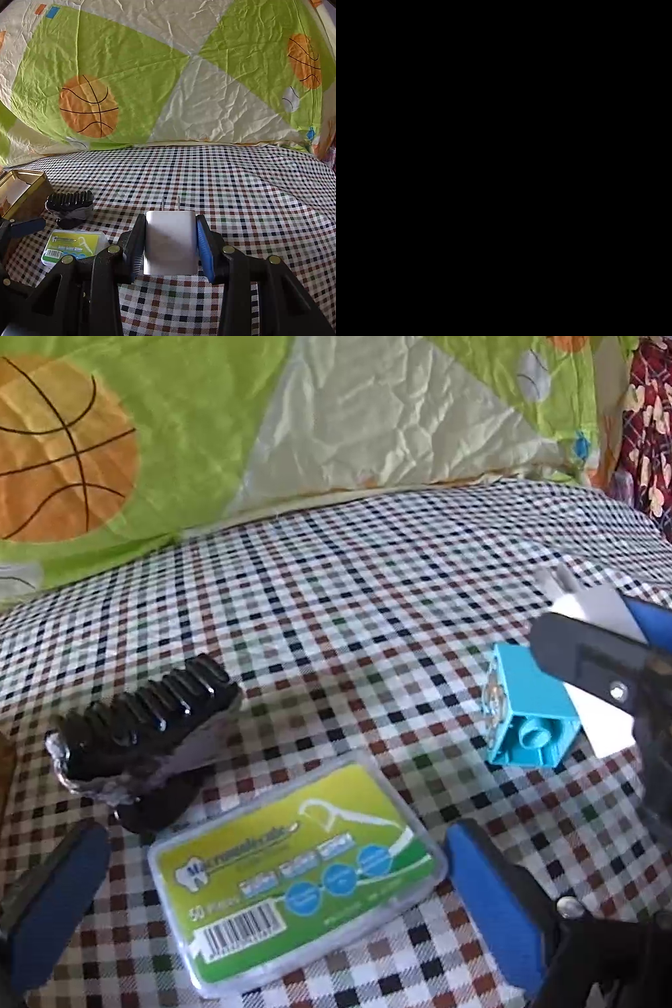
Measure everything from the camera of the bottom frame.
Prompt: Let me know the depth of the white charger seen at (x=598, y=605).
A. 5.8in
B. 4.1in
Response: B.

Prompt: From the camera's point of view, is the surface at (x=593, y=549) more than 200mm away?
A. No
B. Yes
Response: B.

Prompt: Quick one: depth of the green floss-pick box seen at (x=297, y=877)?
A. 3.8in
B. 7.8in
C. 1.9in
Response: A.

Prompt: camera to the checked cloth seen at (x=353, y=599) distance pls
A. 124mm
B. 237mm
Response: B.

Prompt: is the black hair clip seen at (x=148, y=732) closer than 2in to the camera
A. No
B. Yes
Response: A.

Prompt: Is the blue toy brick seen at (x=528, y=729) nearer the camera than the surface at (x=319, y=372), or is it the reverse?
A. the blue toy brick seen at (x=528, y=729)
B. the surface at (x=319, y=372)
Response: A.

